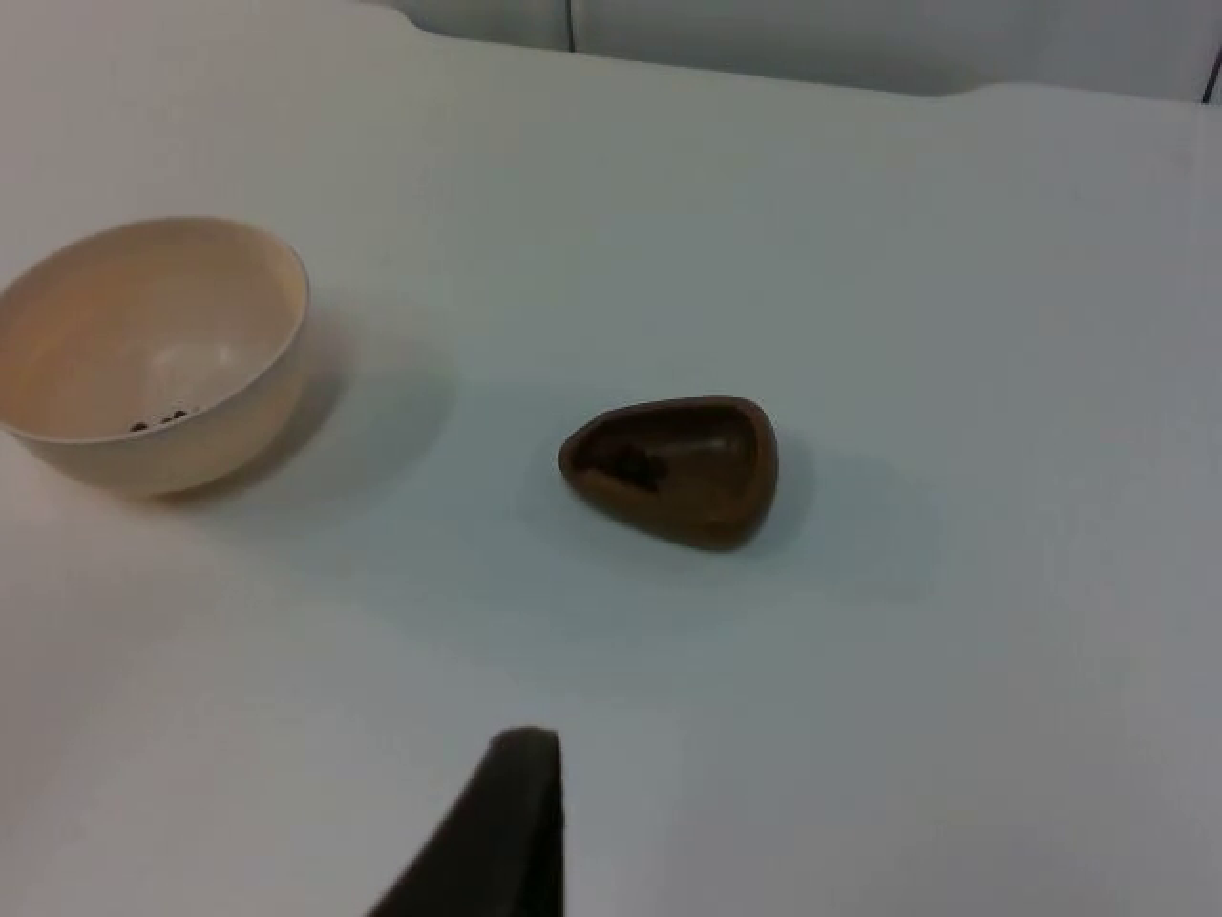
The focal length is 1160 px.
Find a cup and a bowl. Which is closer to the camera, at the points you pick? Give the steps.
Cup: pixel (715, 469), depth ~ 50.8 cm
Bowl: pixel (117, 325), depth ~ 56.3 cm
Depths: 50.8 < 56.3
Closer: cup
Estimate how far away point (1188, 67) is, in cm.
67.3
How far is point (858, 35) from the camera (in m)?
0.723
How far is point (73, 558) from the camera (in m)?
0.509
